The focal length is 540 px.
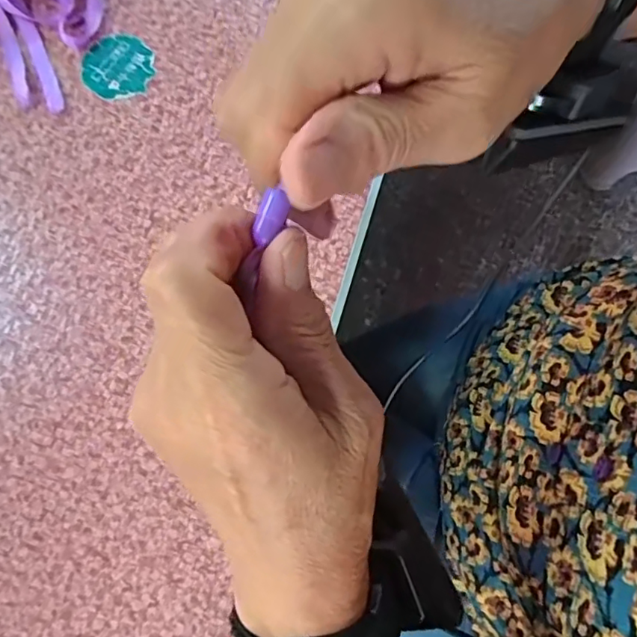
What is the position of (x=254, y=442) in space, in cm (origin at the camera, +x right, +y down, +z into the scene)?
(-1.7, 3.2, 14.2)

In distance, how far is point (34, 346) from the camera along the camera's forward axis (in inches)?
12.15

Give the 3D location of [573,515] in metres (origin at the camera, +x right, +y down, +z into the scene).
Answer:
(0.120, 0.093, 0.256)

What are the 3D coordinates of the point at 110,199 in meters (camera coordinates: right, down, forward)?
(-0.126, -0.072, 0.328)

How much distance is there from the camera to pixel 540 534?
280 mm

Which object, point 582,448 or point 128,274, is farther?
point 128,274

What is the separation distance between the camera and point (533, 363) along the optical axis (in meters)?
0.333

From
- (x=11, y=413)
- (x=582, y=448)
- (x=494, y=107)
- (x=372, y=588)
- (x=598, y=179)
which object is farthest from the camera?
(x=598, y=179)

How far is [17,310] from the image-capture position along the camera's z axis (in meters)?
0.313

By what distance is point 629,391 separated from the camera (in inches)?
9.99

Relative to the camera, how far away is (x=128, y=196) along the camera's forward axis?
0.328 meters

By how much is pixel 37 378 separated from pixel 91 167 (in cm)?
13.1

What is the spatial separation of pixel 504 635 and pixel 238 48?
420 mm

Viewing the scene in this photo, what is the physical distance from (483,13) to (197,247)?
98 mm

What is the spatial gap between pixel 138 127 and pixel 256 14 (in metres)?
0.109

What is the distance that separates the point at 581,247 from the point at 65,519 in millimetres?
1076

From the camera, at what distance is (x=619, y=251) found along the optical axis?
1079 mm

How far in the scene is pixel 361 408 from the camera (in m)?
0.166

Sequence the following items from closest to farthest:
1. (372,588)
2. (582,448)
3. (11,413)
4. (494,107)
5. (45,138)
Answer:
(494,107), (372,588), (582,448), (11,413), (45,138)

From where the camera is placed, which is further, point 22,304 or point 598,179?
point 598,179

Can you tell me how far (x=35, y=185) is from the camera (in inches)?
12.96

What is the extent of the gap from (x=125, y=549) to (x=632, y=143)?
1.083m

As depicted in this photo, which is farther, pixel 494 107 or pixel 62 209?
pixel 62 209
